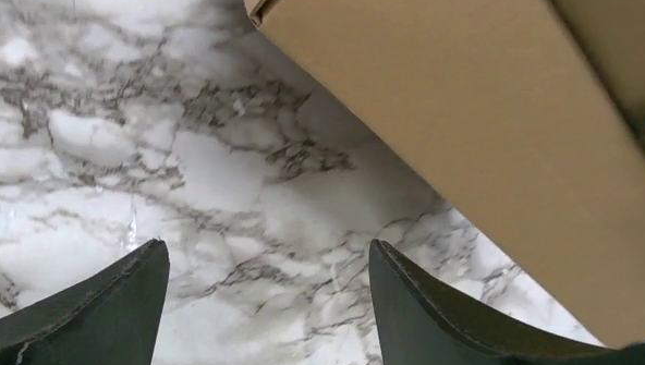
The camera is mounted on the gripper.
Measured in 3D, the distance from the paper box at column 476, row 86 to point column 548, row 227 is 7.6 cm.
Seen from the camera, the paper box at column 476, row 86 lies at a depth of 14.6 cm.
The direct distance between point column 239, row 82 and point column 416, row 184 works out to 15.8 cm.
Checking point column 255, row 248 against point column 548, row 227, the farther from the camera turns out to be point column 255, row 248.
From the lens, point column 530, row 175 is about 17.2 cm away.
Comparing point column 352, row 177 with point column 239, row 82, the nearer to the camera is point column 239, row 82.
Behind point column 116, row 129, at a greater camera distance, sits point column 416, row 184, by 13.6 cm.
